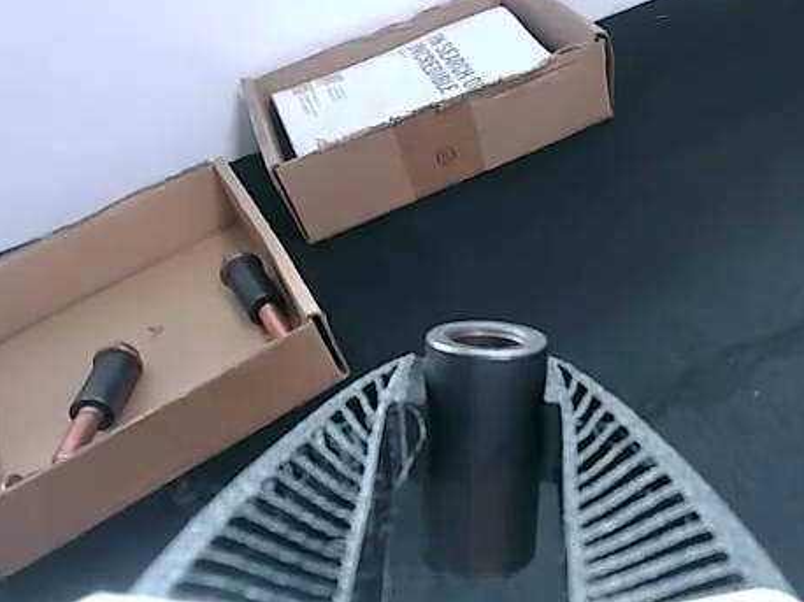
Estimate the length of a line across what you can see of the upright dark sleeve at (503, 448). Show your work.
Actual size: about 1.9 cm
Edge pixels: (429, 448), (545, 448)
Size in pixels = 545 - 429 = 116 px
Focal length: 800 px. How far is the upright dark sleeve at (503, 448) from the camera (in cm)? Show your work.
Depth = focal length * actual size / size in pixels = 800 * 1.9 / 116 = 13.1 cm
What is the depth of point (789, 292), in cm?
33.8
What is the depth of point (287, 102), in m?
0.47
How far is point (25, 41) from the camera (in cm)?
42.3
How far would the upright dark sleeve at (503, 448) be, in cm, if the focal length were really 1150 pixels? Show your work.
Depth = focal length * actual size / size in pixels = 1150 * 1.9 / 116 = 18.8 cm
